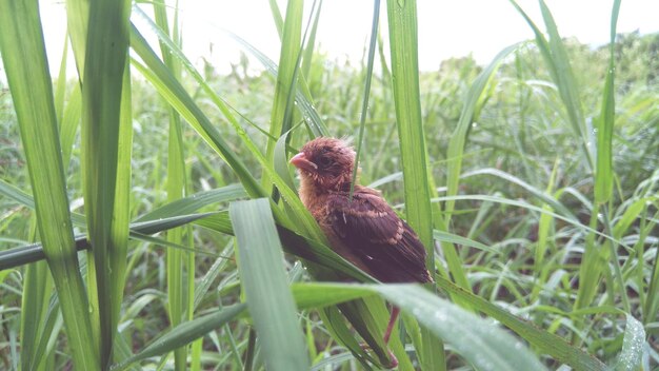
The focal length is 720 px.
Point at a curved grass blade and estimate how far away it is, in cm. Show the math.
Location: (465, 127)
Opposite edges: (444, 221), (507, 46)
Span in pixels = sqrt((507 - 444)^2 + (221 - 46)^2) = 186 px
Physical span: about 14.6 cm
Depth = focal length * physical span / span in pixels = 720 * 14.6 / 186 = 56.5 cm
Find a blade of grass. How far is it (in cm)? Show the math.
Location: (121, 201)
Opposite edges: (113, 343), (127, 62)
Span in pixels = sqrt((127 - 113)^2 + (343 - 62)^2) = 281 px
Physical span: about 15.1 cm
Depth = focal length * physical span / span in pixels = 720 * 15.1 / 281 = 38.7 cm
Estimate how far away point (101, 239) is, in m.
0.369
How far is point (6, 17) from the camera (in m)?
0.337
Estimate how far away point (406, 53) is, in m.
0.413
